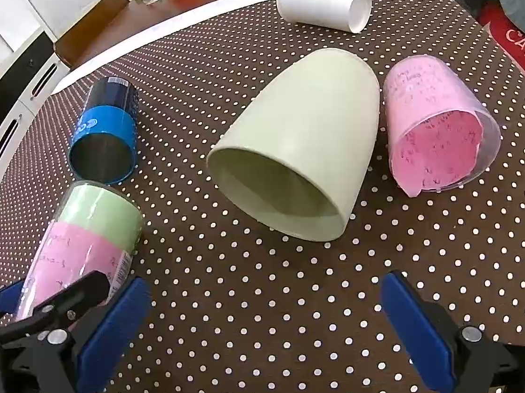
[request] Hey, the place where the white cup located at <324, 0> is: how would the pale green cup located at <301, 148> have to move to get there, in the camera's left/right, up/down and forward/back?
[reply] right: 4.7cm, up: 18.2cm, forward: 12.5cm
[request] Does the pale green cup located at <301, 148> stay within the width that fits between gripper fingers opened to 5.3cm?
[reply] nope
